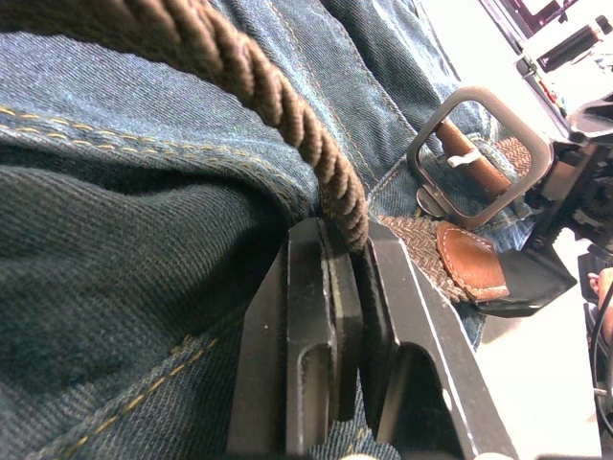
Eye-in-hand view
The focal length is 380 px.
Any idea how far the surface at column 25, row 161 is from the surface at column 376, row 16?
0.172 meters
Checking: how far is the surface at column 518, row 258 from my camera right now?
0.174 meters
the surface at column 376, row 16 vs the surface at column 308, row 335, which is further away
The surface at column 376, row 16
